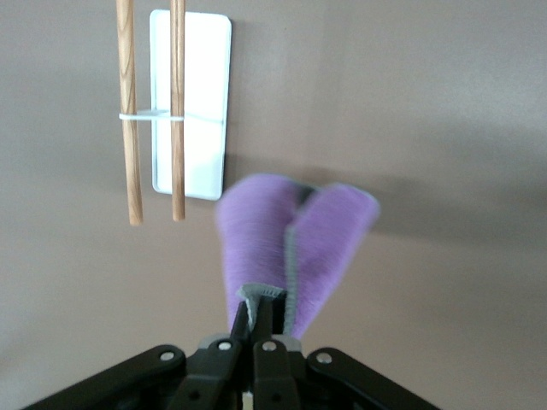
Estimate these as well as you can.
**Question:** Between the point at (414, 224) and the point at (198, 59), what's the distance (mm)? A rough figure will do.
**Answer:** 362mm or so.

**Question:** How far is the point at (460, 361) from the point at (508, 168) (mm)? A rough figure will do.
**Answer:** Roughly 303mm.

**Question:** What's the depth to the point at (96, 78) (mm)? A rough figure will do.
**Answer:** 459mm.

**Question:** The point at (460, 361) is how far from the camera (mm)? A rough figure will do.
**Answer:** Around 509mm.

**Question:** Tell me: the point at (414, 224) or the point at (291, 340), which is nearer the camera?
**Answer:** The nearer one is the point at (291, 340).

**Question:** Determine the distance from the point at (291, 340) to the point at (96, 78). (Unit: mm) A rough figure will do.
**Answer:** About 478mm apart.

